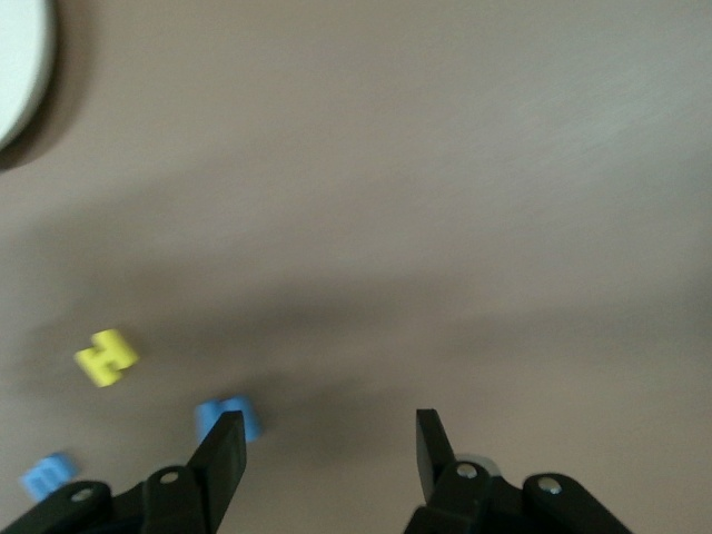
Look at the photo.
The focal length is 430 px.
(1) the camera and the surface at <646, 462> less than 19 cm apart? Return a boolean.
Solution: false
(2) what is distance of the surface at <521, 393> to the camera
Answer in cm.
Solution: 25.7 cm
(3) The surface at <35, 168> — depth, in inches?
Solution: 12.0 in
